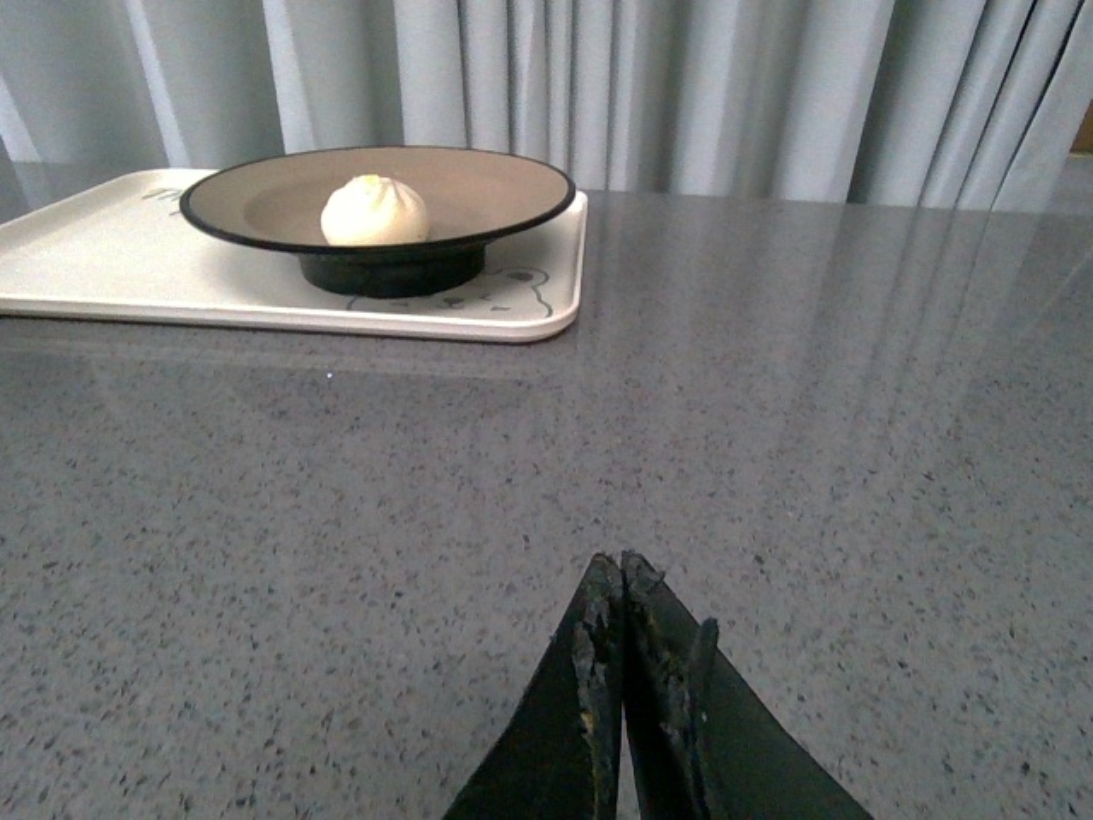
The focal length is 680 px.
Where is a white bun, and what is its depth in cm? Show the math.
Pixel: (373, 209)
Edge pixels: (323, 210), (426, 210)
Apparent size = 426 - 323 = 103 px
True size ~ 5.7 cm
Depth = focal length * true size / apparent size = 680 * 5.7 / 103 = 37.6 cm
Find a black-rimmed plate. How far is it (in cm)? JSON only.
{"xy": [497, 187], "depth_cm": 46.7}
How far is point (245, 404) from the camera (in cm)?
30.3
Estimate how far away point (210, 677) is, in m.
0.181
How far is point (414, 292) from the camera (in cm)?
40.1
